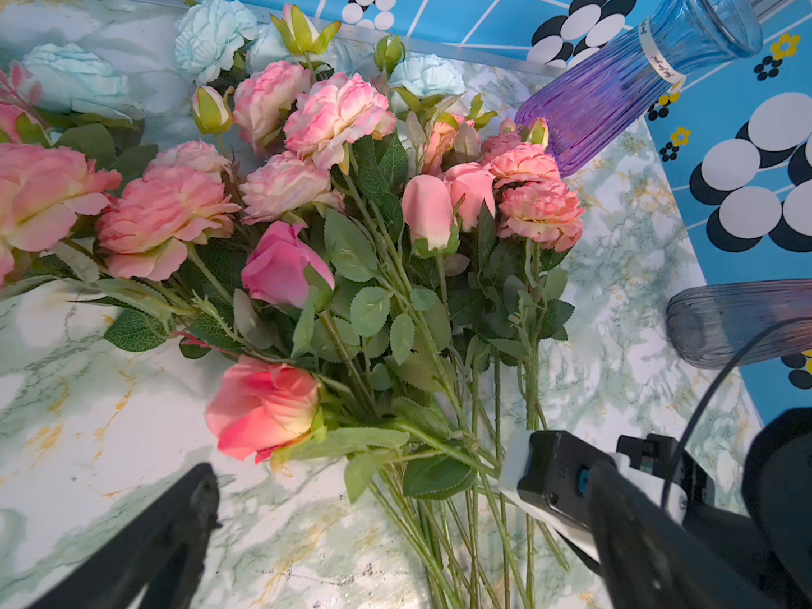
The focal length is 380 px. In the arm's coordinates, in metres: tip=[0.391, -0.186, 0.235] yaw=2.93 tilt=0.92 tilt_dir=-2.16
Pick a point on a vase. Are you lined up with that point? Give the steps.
Vase: at (703, 29)
Spot straight below the gripper: (284, 449)
Error right in the image ≈ 0.276 m
Error up in the image ≈ 0.290 m
Image right, in the arm's axes = (cos(yaw), sin(yaw)) = (cos(2.93), sin(2.93)) = (-0.978, 0.210)
Image up, in the arm's axes = (-sin(yaw), cos(yaw)) = (-0.210, -0.978)
Move = error right × image right + error up × image up = 0.276 × (-0.978, 0.210) + 0.290 × (-0.210, -0.978) = (-0.331, -0.226) m
Goal = tip + move = (0.391, -0.186) + (-0.331, -0.226) = (0.060, -0.412) m
Distance to move = √((-0.331)² + (-0.226)²) = 0.401 m
Lined up (within 0.02 m)? 0.401 ≥ 0.02, so no
